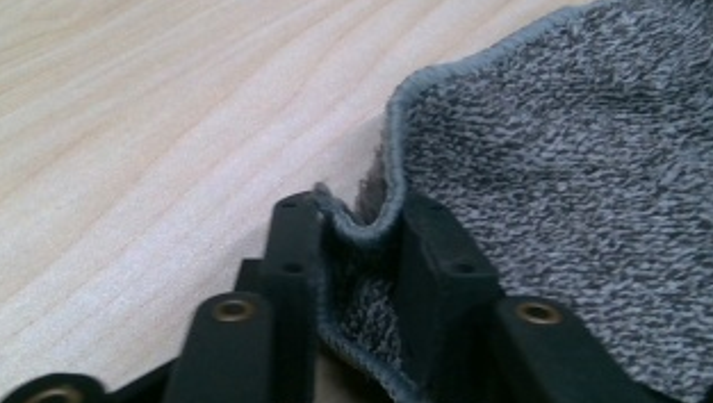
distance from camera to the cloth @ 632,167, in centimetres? Approximately 11.4 cm.
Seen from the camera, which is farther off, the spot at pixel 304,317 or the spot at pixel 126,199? Farther: the spot at pixel 126,199
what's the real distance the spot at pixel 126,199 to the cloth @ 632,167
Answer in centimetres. I get 11.7 cm.
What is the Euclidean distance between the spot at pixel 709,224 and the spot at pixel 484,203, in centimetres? I'd say 4.5 cm.
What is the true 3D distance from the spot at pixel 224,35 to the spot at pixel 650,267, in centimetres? Looks like 12.3 cm.
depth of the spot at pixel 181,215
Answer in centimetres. It's about 11.6 cm away.
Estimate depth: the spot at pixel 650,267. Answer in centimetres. Estimated at 10.2 cm.
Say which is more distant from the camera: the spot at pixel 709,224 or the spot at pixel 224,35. The spot at pixel 224,35 is further.
